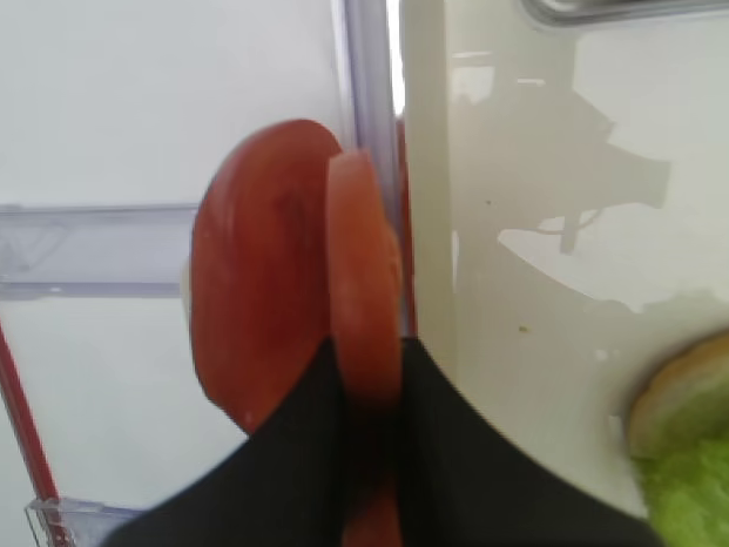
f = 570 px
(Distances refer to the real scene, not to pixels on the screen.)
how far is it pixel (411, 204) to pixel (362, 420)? A string stretched from pixel (411, 204) to pixel (362, 420) would measure 3.6 inches.
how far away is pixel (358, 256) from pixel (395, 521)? The actual distance between pixel (395, 521) and pixel (358, 256) is close to 1.9 inches.
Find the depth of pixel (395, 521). Measured from the camera, pixel (395, 521) is 4.1 inches away.
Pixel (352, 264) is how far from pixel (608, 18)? Measured in 3D, the distance from pixel (608, 18) to pixel (352, 264) is 4.1 inches.
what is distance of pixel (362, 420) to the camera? Pixel (362, 420) has a depth from the camera of 3.8 inches.
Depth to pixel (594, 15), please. Measured from the camera, pixel (594, 15) is 5.7 inches away.
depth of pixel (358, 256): Pixel (358, 256) appears at a camera distance of 3.7 inches.
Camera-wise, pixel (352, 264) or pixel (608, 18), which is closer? Weighing pixel (352, 264) against pixel (608, 18) for camera distance, the nearer is pixel (352, 264).
